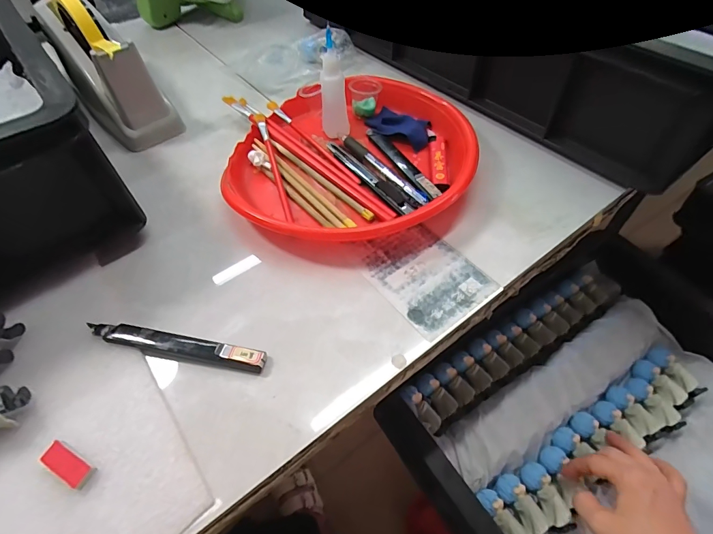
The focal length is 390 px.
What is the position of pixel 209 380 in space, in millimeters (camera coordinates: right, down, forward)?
(-104, 80, 275)

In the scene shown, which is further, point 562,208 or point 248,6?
point 248,6

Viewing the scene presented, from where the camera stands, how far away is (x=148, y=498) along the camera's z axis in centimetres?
22.8

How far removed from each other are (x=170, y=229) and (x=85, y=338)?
0.383 ft

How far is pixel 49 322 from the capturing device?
0.307 m

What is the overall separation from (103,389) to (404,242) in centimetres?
25.7

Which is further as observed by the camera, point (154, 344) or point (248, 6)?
point (248, 6)

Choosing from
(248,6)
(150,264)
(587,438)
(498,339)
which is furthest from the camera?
(248,6)

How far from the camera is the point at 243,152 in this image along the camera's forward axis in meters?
0.415

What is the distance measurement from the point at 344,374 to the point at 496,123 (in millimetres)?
345

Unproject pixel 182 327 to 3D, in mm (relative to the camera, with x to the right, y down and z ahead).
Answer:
(-136, 47, 303)

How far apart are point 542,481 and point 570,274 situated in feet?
0.879

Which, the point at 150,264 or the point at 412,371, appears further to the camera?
the point at 150,264

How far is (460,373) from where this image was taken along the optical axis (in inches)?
18.53

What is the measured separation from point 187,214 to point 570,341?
46.4 cm

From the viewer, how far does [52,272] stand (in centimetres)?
32.7

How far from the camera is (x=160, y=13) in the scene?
0.632 meters

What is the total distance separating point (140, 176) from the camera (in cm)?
41.5

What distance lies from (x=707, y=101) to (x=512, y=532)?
40.8 centimetres

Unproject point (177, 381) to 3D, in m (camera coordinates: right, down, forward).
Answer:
(-0.126, 0.081, 0.275)

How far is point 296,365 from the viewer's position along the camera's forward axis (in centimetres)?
28.1

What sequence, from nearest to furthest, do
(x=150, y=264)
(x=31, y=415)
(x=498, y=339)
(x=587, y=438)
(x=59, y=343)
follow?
(x=31, y=415), (x=59, y=343), (x=150, y=264), (x=587, y=438), (x=498, y=339)

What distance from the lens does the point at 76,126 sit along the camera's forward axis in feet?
0.897
